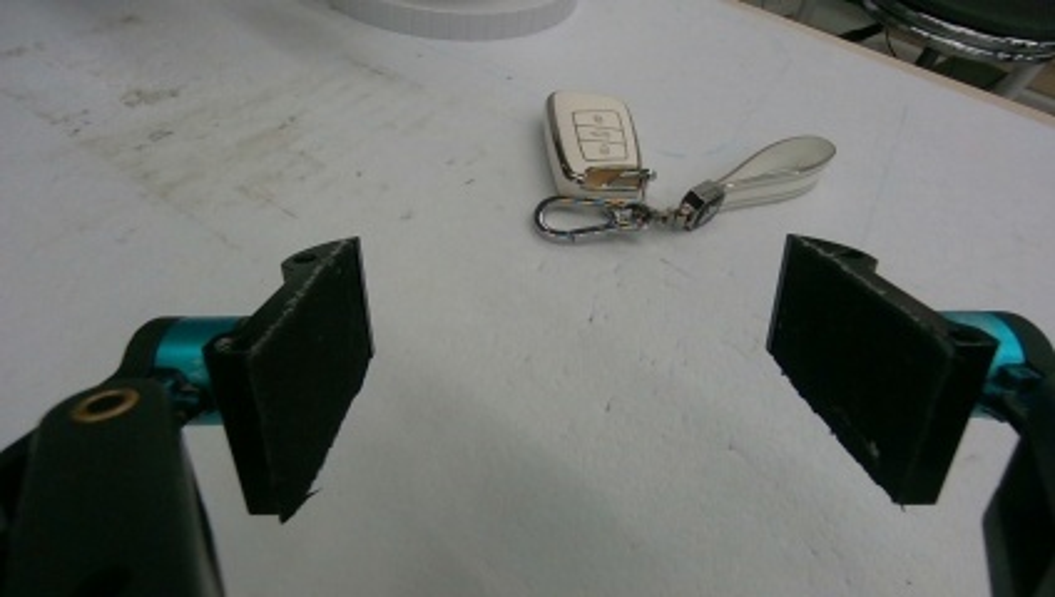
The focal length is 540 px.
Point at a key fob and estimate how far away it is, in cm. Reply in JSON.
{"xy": [590, 138], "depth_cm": 22.4}
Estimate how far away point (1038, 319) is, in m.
0.209
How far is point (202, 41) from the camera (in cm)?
26.9
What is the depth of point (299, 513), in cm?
13.4
